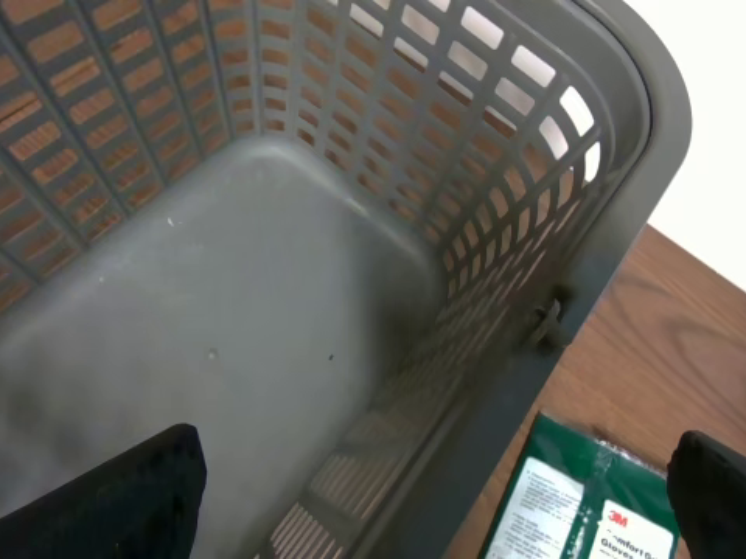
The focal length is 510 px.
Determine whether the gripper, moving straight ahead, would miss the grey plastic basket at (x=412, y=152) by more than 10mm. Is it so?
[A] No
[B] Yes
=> B
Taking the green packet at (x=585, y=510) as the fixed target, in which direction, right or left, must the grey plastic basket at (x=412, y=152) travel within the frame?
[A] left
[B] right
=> B
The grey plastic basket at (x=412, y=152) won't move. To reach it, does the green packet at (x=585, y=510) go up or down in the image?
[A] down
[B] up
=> B
